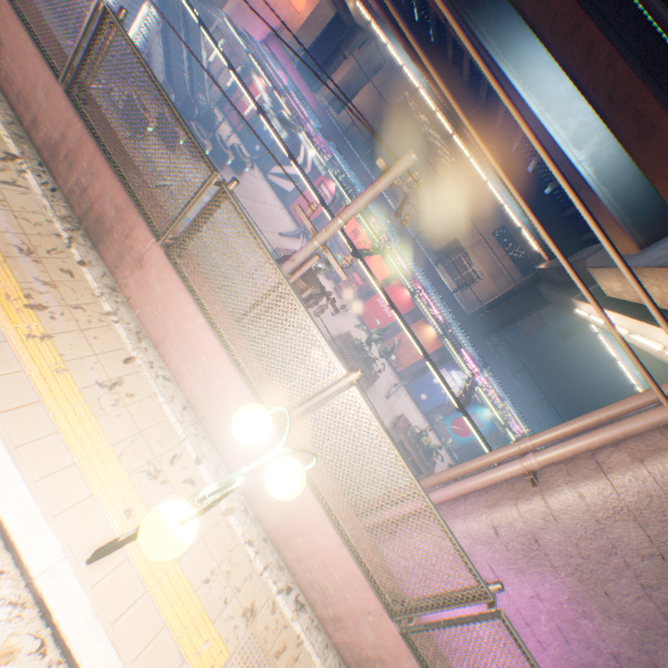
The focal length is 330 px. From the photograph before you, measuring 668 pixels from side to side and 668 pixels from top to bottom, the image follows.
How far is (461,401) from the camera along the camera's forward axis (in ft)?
41.3

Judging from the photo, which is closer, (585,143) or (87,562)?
(87,562)

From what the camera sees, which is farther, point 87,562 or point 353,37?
point 353,37

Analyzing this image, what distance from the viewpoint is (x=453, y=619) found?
3.35 m

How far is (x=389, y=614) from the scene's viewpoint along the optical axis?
142 inches

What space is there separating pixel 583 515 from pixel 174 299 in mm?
5844

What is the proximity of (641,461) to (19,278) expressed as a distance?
751 cm

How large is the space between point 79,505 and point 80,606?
2.54ft

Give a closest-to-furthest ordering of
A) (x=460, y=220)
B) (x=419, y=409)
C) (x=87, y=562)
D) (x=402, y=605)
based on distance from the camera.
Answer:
(x=87, y=562) → (x=402, y=605) → (x=419, y=409) → (x=460, y=220)

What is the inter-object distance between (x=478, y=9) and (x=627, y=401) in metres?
13.9

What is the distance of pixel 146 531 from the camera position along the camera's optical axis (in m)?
1.69

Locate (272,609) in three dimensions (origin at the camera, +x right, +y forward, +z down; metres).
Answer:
(-0.70, 3.84, 3.16)

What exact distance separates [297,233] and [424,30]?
15372mm

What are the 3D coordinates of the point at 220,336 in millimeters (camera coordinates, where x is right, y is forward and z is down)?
(-1333, 3932, 31)

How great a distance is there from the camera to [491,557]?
4.82m

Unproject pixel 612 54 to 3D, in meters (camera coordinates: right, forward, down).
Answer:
(5.40, 6.49, -5.42)

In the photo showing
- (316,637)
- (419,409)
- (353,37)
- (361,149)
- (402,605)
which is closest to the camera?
(402,605)

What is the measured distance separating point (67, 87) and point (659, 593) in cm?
959

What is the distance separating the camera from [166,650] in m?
2.95

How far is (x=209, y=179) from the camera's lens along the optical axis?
11.7 feet

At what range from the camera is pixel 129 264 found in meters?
4.38

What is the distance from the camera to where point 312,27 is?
31703 millimetres

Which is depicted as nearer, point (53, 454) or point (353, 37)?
point (53, 454)
